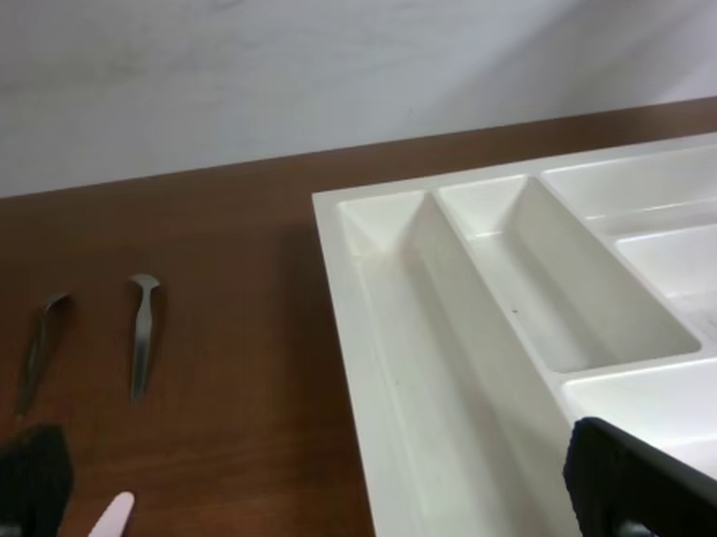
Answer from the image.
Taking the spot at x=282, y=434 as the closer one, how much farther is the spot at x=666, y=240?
Close to 6.1 centimeters.
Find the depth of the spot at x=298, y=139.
I'd say 59.4 centimeters.
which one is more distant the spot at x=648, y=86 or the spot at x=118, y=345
The spot at x=648, y=86 is further away.
